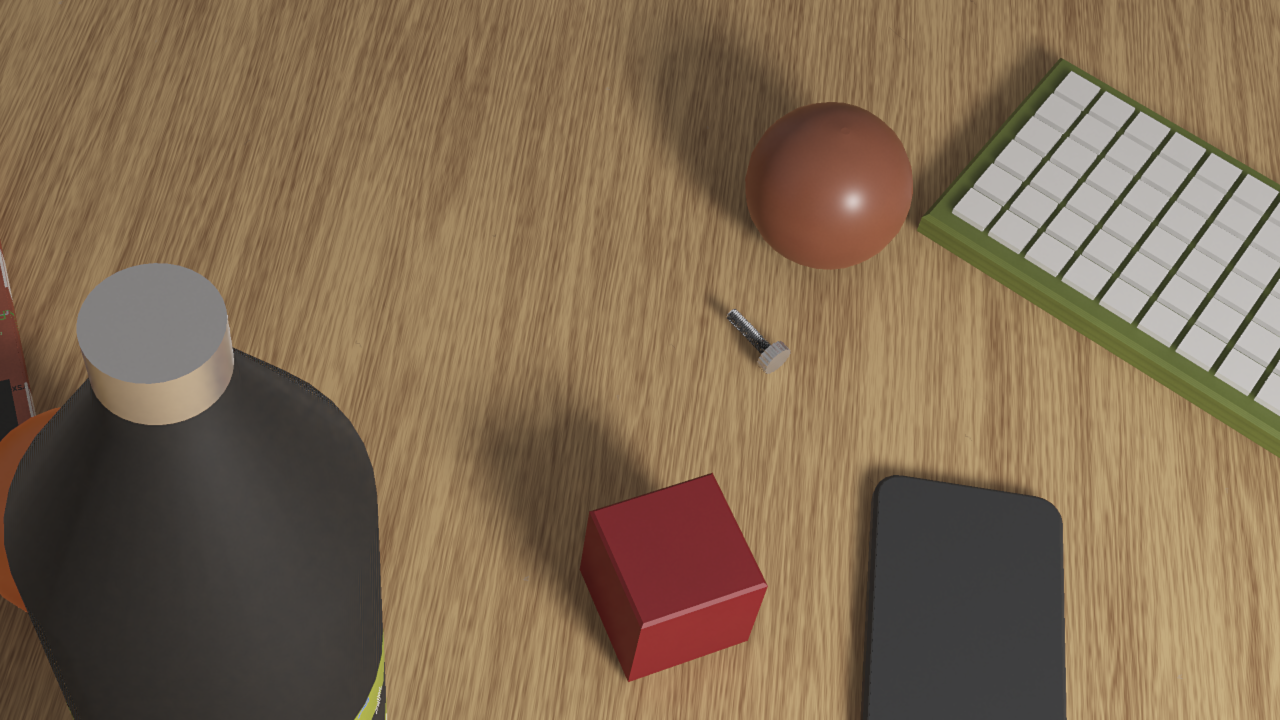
Q1. What's the grasp width for the ball, in centimeters? Just the number.
A1. 7.0

Q2. Give me the range from the camera to the bolt. Report lengths in centimeters. Just the number.
A2. 73.5

Q3. What's the depth of the cube in this frame, in centimeters? Just the number.
A3. 63.2

